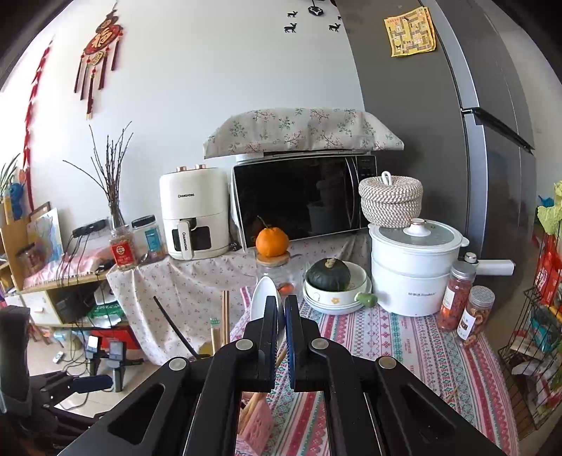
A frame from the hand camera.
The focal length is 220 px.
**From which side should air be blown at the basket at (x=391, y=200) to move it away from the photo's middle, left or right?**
left

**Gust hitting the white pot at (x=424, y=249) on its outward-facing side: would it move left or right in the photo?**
left

